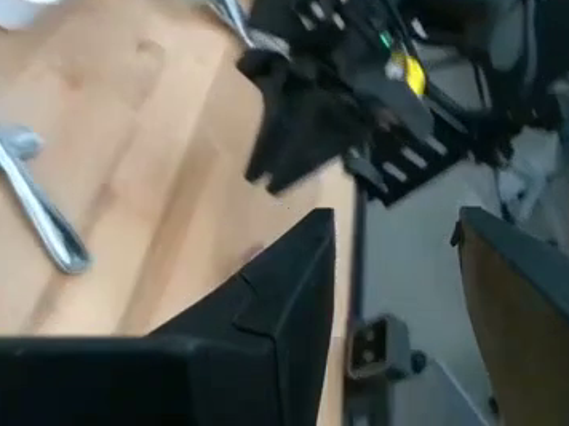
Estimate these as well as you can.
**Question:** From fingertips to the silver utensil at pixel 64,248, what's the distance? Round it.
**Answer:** 28 centimeters.

